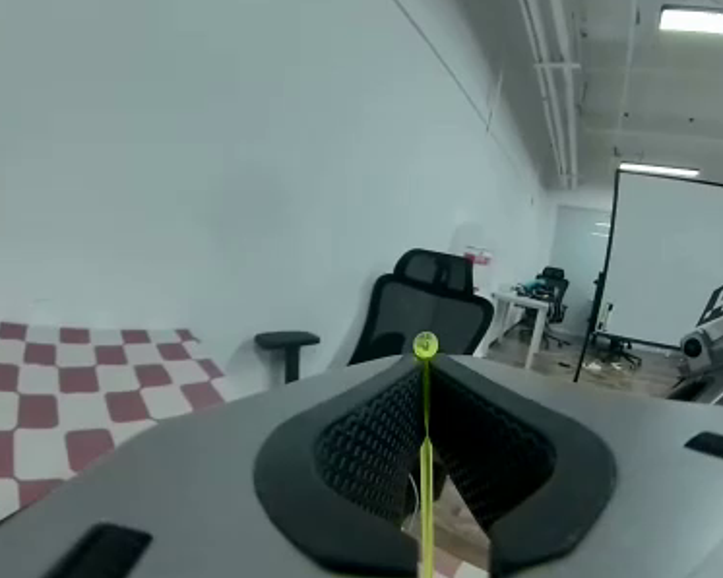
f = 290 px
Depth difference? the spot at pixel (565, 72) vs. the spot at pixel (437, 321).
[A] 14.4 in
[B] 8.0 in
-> [A] 14.4 in
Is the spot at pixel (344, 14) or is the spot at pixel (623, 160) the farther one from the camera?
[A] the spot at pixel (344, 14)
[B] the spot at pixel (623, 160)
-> [B] the spot at pixel (623, 160)
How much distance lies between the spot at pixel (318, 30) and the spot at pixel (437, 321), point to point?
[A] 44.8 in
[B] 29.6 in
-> [A] 44.8 in
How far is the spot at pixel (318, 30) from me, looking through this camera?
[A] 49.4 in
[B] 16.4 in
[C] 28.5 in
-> [C] 28.5 in
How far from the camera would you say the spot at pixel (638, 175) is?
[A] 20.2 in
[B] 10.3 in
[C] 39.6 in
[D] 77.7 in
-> [C] 39.6 in
